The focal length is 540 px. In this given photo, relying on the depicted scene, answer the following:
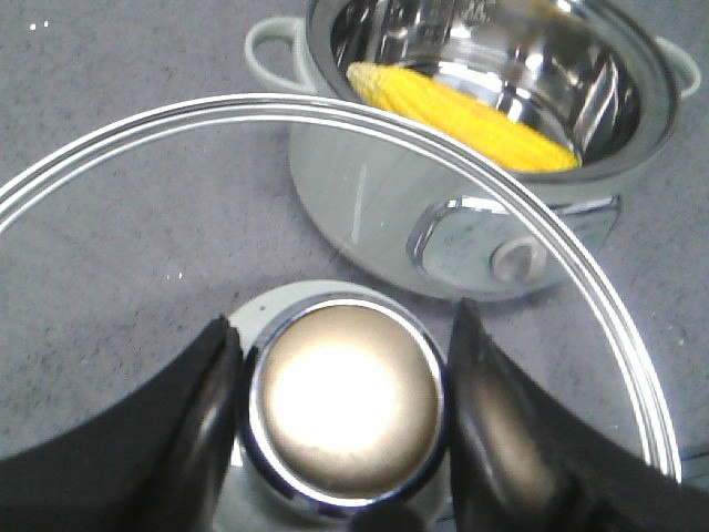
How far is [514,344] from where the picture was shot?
1.231 ft

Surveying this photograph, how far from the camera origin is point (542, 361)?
37.0 cm

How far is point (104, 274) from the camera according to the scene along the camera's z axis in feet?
1.20

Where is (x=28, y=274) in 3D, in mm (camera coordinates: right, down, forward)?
(-213, 21, 357)

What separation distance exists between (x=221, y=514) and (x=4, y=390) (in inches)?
10.61

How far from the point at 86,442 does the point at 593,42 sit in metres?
0.42

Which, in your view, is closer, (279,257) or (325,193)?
(325,193)

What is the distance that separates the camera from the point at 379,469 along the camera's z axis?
0.325 feet

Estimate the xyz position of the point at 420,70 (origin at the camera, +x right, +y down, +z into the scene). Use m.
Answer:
(0.055, -0.145, 0.461)

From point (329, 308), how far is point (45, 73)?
0.47 m

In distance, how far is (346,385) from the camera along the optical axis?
10.6 centimetres

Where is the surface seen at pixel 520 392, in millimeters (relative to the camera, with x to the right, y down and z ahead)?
(27, 25, 89)

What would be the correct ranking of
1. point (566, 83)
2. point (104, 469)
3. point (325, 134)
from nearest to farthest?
point (104, 469), point (325, 134), point (566, 83)

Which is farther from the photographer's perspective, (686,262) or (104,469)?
(686,262)

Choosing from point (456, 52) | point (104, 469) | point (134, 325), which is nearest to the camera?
point (104, 469)

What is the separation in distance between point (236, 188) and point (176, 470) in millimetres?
361

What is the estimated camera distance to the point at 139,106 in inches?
18.31

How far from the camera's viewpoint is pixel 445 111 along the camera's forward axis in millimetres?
365

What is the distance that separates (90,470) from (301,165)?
12.27 inches

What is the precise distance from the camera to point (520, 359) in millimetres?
369

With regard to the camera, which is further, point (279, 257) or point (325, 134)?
point (279, 257)

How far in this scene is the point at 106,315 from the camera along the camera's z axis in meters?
0.35

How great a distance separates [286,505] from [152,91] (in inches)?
17.73
